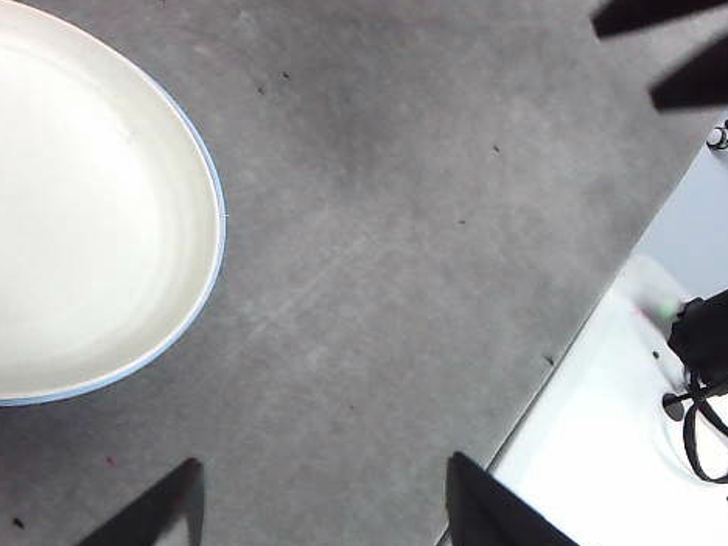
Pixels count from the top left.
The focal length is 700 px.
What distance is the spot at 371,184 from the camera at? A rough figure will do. Approximately 0.45m.
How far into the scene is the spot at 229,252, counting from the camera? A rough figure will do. Approximately 0.38m.
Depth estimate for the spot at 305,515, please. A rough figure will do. Approximately 0.33m.
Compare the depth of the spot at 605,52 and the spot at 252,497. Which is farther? The spot at 605,52.
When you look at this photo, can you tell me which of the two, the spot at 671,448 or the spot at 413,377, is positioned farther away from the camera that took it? The spot at 671,448.
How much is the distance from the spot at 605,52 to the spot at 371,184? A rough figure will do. Approximately 0.32m.
